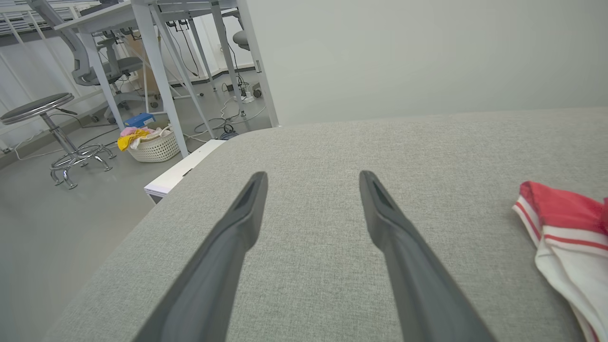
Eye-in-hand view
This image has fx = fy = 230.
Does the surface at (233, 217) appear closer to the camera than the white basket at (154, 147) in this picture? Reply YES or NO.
YES

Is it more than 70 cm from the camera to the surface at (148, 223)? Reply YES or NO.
NO

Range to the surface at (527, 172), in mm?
approximately 246 mm

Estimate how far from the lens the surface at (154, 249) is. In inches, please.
approximately 10.9 in

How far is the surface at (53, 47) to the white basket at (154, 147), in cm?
approximately 220.7 cm

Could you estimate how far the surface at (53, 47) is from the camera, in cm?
approximately 218.8 cm

